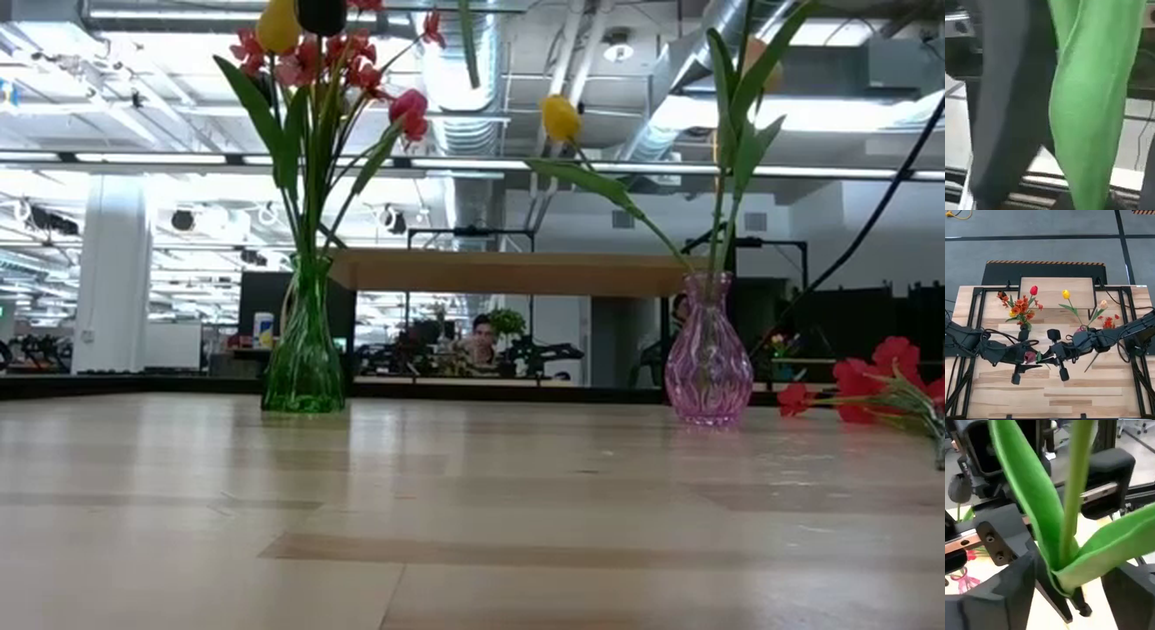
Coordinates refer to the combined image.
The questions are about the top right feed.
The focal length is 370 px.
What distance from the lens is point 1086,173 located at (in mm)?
88

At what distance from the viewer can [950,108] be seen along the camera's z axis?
9.925 feet

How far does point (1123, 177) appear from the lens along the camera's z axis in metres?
0.670

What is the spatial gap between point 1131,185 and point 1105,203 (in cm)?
57.8

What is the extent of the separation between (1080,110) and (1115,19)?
21mm

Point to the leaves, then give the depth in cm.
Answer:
(1097, 74), 8.4 cm

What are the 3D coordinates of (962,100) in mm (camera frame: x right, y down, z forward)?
(-738, -33, 3125)

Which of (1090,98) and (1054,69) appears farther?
(1054,69)

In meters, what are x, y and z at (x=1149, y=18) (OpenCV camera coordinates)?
(0.034, -0.029, 0.129)

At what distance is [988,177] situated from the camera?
8.6 cm

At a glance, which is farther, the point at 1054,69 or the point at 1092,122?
the point at 1054,69

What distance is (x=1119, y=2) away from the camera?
0.264 ft

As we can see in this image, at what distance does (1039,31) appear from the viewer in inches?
4.20

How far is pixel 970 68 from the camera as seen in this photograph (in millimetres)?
175

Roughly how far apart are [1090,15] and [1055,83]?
1.8cm

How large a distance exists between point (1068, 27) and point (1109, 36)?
0.047 feet

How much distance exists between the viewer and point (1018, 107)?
9.9cm

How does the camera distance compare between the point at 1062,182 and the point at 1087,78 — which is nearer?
the point at 1087,78
